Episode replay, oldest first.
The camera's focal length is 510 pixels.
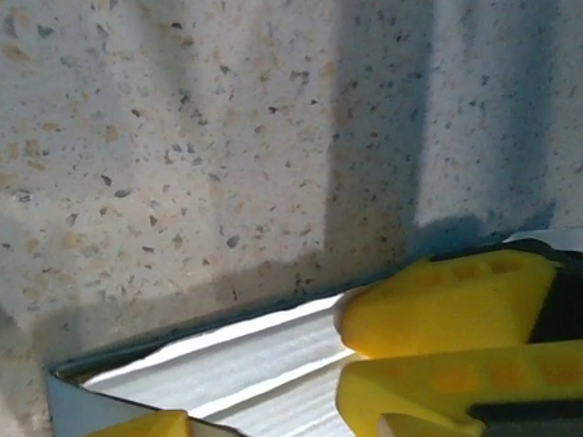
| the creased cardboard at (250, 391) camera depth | 143 millimeters. |
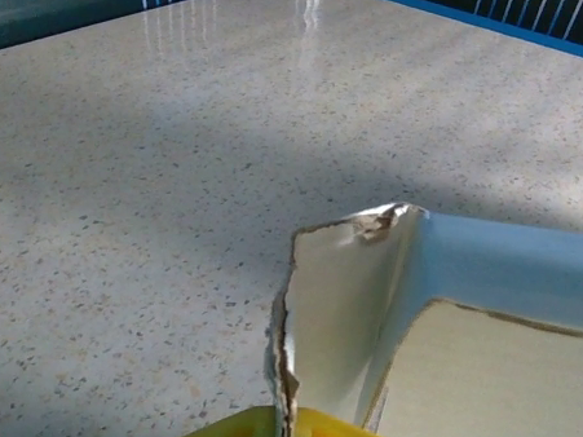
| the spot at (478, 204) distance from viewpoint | 319 millimeters. |
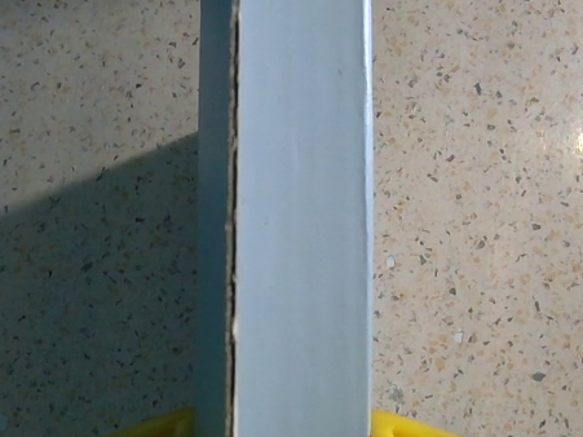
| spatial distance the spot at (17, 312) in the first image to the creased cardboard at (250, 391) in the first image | 71 millimeters. |
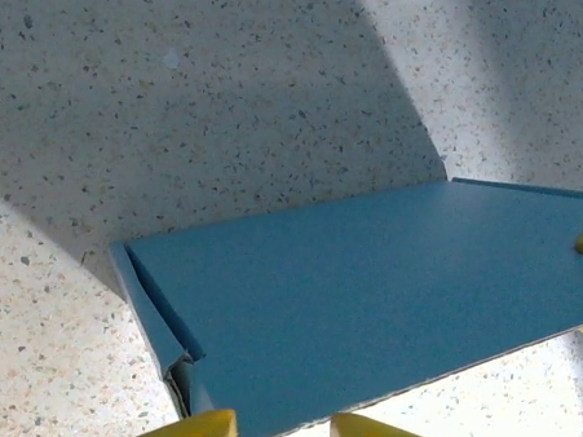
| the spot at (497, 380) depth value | 332 millimeters. |
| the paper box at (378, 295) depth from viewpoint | 153 millimeters. |
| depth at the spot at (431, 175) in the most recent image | 311 millimeters. |
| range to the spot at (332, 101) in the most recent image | 284 millimeters. |
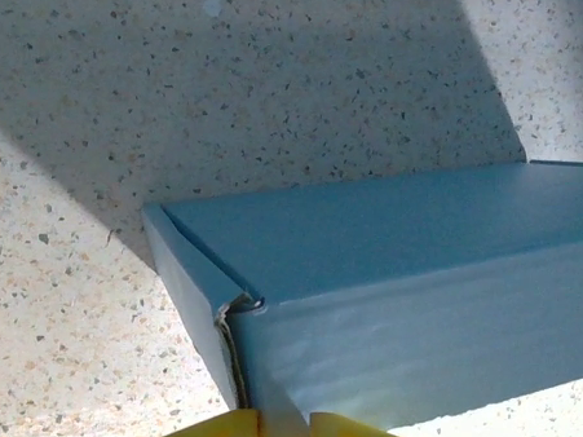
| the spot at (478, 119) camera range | 266 millimeters. |
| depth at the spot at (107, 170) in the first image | 101 millimeters. |
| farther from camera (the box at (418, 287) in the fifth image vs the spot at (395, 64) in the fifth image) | The spot at (395, 64) in the fifth image. |
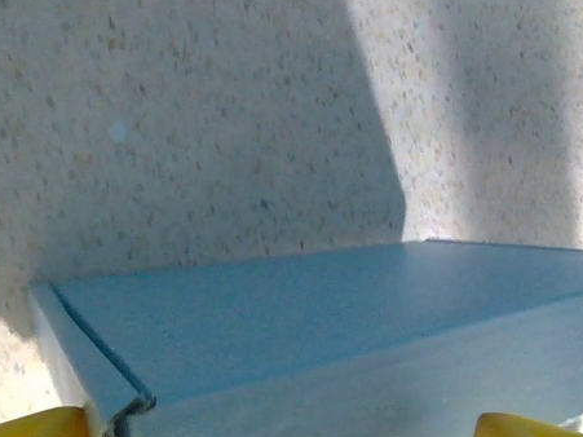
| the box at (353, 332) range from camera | 107 millimeters. |
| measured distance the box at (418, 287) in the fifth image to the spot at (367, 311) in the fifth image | 12 millimeters. |
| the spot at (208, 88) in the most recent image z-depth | 217 millimeters. |
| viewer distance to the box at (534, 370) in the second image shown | 83 millimeters. |
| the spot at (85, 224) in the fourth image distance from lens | 231 millimeters. |
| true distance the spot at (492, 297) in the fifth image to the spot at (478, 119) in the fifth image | 182 millimeters. |
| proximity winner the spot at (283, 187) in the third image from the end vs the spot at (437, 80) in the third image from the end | The spot at (283, 187) in the third image from the end. |
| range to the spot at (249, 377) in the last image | 81 millimeters. |
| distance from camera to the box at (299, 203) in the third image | 74 millimeters. |
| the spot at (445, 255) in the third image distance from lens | 212 millimeters. |
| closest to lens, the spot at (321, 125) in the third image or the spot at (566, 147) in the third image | The spot at (321, 125) in the third image. |
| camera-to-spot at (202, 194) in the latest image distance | 218 millimeters. |
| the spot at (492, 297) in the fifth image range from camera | 106 millimeters. |
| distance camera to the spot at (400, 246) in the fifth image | 121 millimeters. |
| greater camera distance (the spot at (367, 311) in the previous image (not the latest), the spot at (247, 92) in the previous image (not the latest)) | The spot at (247, 92) in the previous image (not the latest). |
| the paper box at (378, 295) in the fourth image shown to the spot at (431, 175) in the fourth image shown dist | 175 millimeters. |
